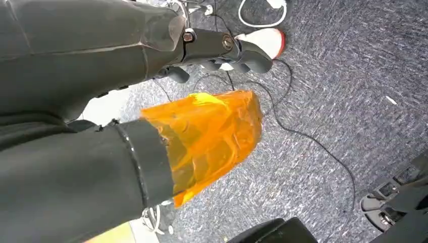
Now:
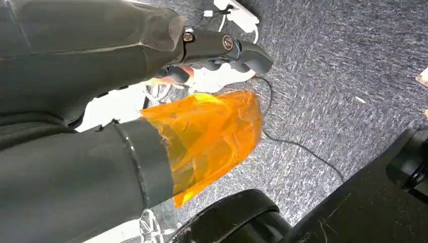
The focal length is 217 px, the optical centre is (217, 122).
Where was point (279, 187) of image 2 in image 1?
[283, 178]
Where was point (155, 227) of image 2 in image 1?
hidden
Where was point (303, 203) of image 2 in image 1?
[306, 198]
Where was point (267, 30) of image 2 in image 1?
[297, 8]
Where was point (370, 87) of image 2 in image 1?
[406, 88]
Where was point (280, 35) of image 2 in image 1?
[311, 16]
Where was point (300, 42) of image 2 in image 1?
[333, 26]
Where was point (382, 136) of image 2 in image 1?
[408, 143]
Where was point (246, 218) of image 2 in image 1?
out of view
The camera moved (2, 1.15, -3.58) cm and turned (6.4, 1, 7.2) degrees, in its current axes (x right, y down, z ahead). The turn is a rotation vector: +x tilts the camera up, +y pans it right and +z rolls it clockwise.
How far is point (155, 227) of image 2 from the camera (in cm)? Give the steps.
In image 1: hidden, so can't triangulate
Depth by eye ~ 118.7 cm
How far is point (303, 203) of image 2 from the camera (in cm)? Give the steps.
In image 1: (306, 198)
Lens distortion: small
Without the rotation = (306, 198) rotated by (-6.4, -1, -7.2) degrees = (316, 213)
Shift in x = 316 - 303 = 13 px
Pixels from centre = 316 - 217 = 99 px
Depth = (focal length * move right - pixels from centre * move ahead) / shift = (217 * 2 - 99 * (-3.58)) / 13 = (434 - (-354.42)) / 13 = 788.42 / 13 = 60.6 cm
